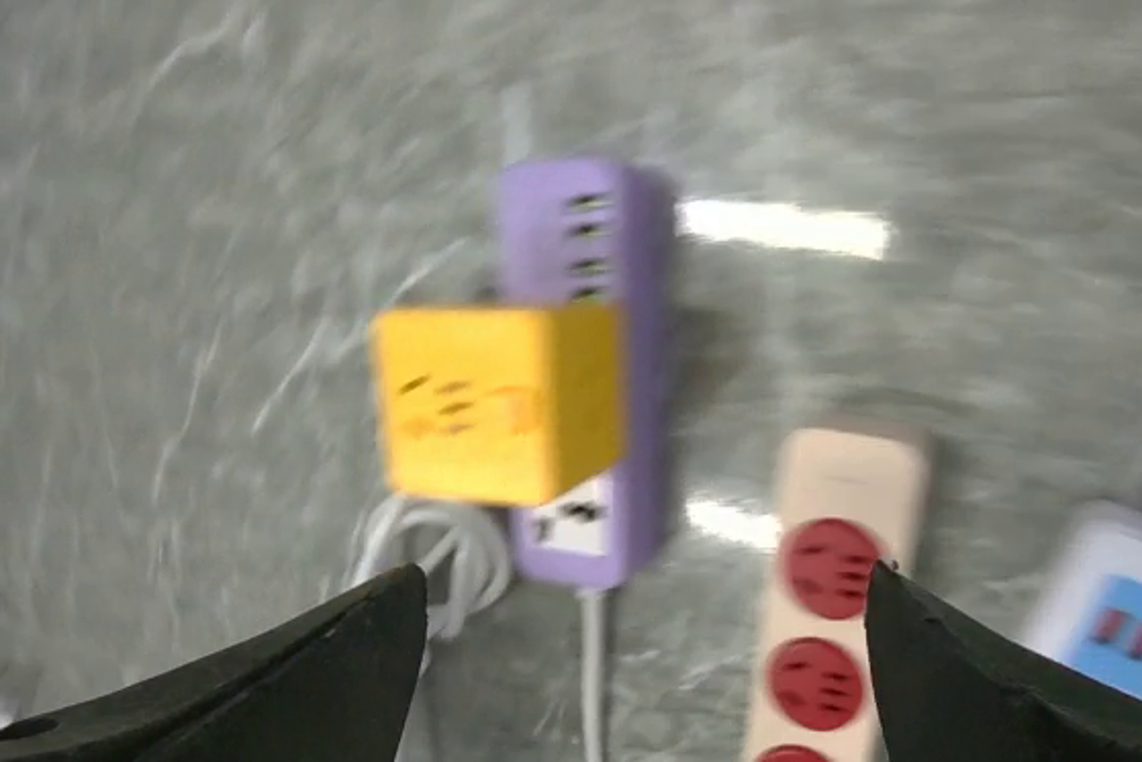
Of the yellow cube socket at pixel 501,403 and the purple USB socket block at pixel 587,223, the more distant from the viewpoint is the purple USB socket block.
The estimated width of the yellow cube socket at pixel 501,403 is 8.1 cm.
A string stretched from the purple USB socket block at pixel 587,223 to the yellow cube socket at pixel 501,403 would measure 8.1 cm.
